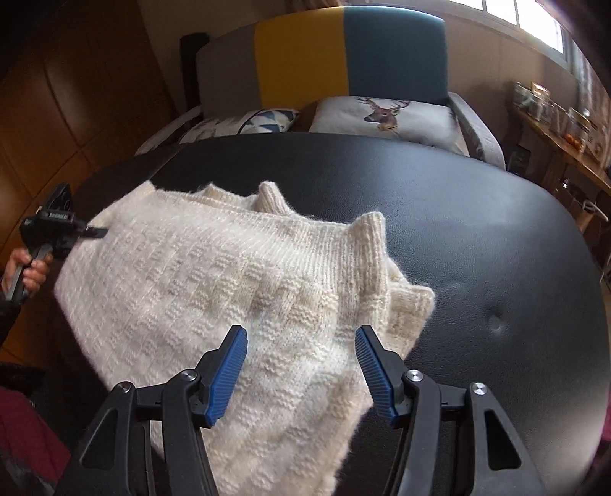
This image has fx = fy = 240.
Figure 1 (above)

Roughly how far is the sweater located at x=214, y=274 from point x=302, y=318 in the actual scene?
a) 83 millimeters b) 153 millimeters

a

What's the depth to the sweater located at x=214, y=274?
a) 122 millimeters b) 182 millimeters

b

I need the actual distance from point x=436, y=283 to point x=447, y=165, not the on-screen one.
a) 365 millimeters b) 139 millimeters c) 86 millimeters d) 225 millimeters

d

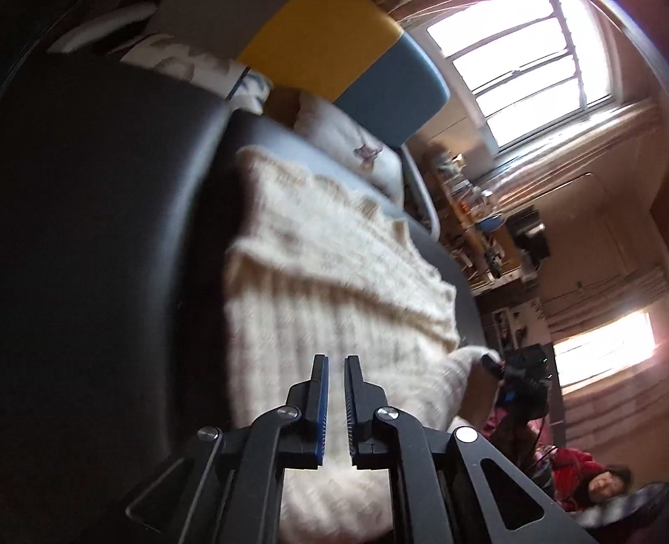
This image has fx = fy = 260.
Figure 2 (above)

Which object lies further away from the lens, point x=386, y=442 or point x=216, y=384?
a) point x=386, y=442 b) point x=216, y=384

b

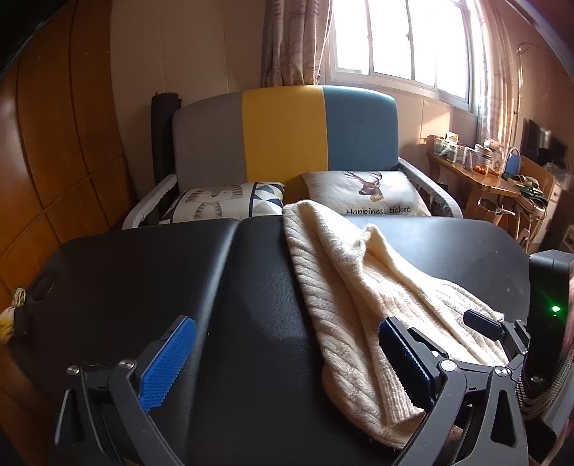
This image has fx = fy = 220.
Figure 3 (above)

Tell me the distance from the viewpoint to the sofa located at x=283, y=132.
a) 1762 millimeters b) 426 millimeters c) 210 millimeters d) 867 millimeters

d

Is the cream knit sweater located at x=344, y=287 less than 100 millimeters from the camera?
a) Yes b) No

b

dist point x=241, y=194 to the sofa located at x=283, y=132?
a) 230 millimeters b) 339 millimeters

b

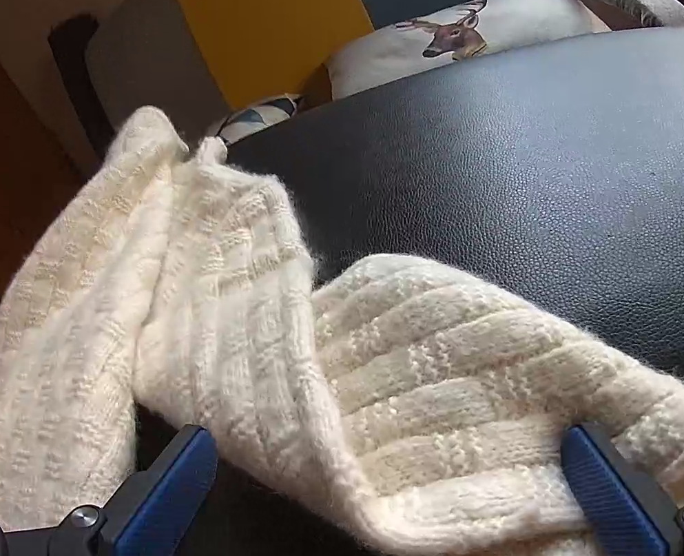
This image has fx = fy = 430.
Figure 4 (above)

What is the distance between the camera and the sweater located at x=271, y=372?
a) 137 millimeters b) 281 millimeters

a

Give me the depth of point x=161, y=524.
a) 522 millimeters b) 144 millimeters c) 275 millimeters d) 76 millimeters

d

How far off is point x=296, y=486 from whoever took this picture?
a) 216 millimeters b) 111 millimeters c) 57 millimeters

b

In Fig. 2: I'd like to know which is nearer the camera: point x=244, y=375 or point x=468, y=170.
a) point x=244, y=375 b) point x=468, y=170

a

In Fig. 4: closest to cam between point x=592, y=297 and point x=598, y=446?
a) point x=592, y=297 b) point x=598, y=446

b

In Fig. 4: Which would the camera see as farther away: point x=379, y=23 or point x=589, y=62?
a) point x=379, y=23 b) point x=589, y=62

a

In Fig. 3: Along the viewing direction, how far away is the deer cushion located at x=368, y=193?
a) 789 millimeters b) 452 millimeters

a

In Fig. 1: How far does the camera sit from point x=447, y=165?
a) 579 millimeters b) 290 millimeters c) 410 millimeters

b

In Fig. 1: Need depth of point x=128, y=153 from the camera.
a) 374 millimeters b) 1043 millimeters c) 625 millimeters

b

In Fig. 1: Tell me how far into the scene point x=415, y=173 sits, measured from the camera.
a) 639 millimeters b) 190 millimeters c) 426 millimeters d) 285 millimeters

d

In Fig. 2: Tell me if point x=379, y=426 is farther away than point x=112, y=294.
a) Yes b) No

b

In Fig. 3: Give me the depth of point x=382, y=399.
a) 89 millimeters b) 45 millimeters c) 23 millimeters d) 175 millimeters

d

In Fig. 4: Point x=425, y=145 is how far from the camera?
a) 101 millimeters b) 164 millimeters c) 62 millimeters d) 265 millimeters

d

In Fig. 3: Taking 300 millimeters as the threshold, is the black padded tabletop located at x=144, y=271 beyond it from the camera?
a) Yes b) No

a

